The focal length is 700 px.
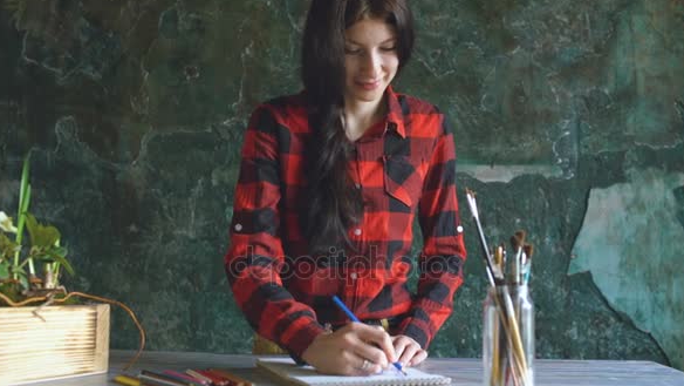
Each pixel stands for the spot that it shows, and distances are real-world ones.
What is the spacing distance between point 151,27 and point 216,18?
10.9 inches

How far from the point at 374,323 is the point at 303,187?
0.37 meters

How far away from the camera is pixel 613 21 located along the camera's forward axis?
2.69 meters

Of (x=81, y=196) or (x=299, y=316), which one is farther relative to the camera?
(x=81, y=196)

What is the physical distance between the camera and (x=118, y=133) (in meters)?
2.91

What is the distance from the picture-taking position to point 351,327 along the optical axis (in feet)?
4.12

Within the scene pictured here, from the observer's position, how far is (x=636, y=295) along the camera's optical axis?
2.63 m

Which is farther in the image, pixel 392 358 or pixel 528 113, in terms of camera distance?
pixel 528 113

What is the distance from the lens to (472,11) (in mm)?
2764

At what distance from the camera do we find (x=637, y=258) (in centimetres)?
264

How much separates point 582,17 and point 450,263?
142 centimetres

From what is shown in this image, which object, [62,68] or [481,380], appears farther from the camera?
[62,68]

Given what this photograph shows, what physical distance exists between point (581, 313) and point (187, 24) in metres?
1.94

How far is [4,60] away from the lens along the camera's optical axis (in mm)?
3011

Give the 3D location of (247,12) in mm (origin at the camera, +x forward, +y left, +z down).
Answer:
(2870, 386, -738)

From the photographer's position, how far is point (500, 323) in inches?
40.0

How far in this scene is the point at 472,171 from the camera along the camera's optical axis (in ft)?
8.98

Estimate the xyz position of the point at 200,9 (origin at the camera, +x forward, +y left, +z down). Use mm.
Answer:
(2889, 581, -753)

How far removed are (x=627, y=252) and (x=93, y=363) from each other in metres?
2.04

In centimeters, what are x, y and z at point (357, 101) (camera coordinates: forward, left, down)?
(184, -4, -24)

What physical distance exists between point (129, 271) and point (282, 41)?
1134mm
